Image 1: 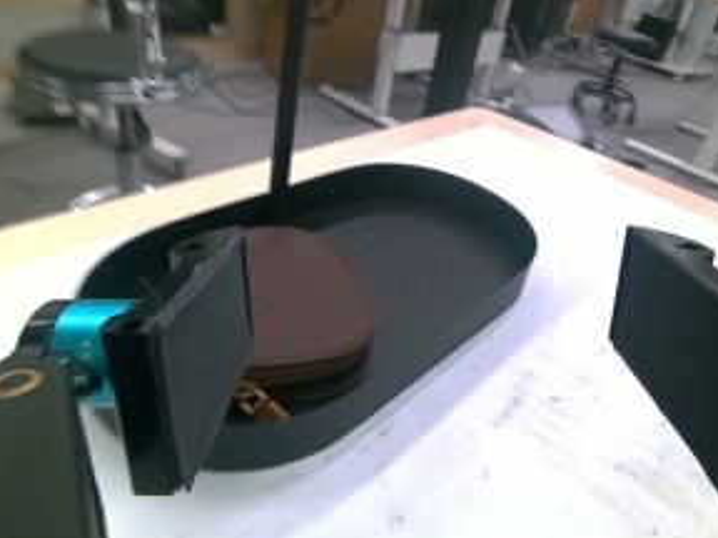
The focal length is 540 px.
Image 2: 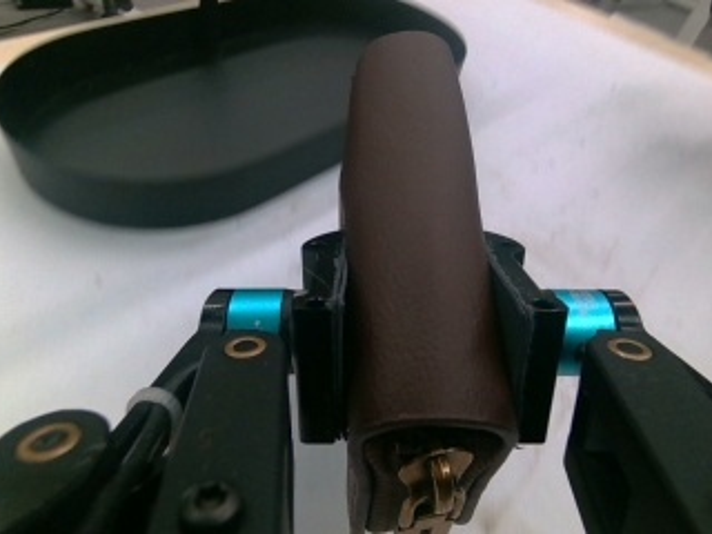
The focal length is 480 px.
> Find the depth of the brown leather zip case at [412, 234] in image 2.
I'd say 9.6 cm.
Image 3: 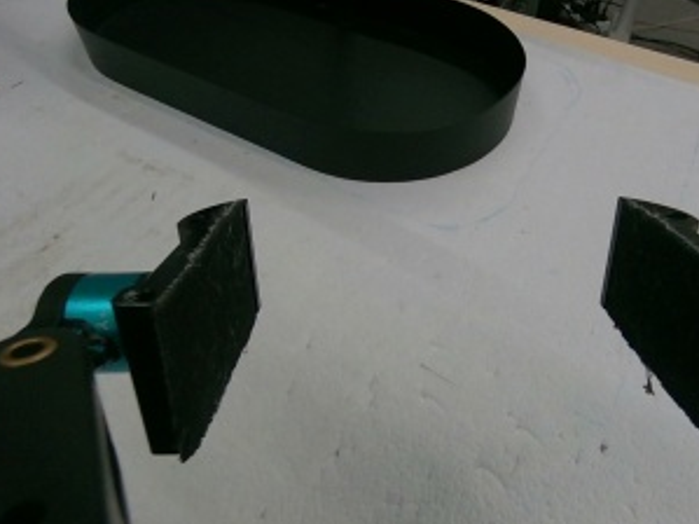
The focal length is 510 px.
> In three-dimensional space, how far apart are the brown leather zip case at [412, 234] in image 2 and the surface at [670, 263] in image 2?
I get 22.2 cm.
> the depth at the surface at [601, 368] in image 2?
Roughly 7.0 cm from the viewpoint.
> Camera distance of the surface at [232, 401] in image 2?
The camera is 6.3 cm from the surface at [232, 401] in image 2.
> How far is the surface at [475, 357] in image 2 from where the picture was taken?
Somewhere near 8.4 cm.
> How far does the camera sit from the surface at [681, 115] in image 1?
It's roughly 333.8 cm from the lens.
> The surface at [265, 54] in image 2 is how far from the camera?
About 34.7 cm.
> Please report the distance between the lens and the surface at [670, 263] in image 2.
It's 25.3 cm away.
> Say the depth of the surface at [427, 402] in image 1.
26.8 cm or so.
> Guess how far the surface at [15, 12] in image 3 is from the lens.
Roughly 38.2 cm.
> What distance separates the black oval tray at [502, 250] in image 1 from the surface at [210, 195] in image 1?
23.2 cm or so.
